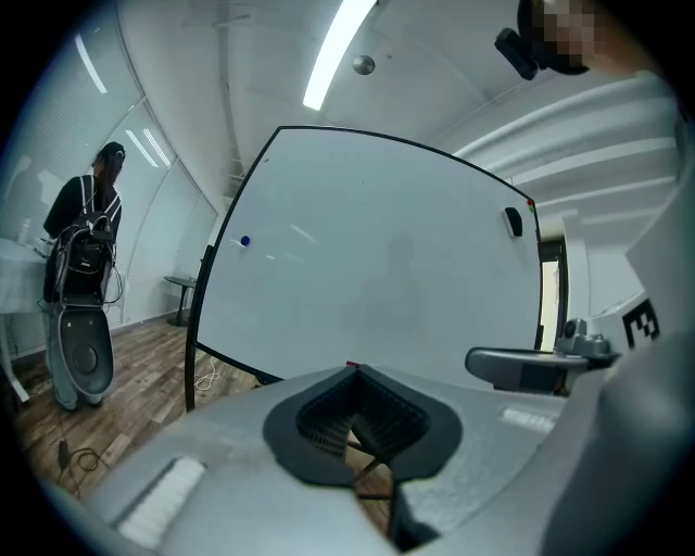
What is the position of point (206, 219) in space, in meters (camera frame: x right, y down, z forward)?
(-3.108, -1.296, 2.754)

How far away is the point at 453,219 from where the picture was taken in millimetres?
447

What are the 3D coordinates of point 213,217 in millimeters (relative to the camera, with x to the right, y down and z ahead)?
(-3161, -1431, 2991)

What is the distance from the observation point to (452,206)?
1.489 ft

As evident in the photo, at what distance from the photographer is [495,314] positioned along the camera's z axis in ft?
1.33

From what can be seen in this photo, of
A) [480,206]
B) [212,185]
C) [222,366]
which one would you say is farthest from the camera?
[212,185]

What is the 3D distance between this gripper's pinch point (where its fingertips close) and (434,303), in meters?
0.38

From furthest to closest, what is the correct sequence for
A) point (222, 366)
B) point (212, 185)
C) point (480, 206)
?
point (212, 185) > point (222, 366) > point (480, 206)

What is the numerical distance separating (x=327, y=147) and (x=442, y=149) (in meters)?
1.93

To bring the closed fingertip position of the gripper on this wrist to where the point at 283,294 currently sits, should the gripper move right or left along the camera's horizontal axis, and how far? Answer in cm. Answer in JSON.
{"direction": "left", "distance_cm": 18.6}

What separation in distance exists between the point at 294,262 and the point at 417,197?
16.43 inches

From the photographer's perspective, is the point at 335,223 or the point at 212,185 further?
the point at 212,185

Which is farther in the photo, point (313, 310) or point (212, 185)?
point (212, 185)

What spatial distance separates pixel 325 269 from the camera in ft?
1.40

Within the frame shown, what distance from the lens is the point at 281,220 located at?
1.466ft

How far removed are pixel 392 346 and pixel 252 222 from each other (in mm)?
544

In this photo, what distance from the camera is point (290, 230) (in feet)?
1.45

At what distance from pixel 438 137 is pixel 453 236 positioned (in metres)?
2.06

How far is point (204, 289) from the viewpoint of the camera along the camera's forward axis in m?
0.41

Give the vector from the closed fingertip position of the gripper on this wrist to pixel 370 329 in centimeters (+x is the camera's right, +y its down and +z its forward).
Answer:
(4.3, 7.4, 29.5)

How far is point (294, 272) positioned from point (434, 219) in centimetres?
43.5

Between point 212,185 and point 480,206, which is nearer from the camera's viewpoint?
point 480,206

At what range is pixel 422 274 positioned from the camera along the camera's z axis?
16.72 inches

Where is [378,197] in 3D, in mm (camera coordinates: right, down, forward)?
(83, -248, 457)

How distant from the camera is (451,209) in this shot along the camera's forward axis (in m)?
0.45

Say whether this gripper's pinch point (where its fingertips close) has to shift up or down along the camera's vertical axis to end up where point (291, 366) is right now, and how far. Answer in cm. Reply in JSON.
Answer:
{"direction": "down", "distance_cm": 17.7}

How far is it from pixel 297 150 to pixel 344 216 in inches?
13.47
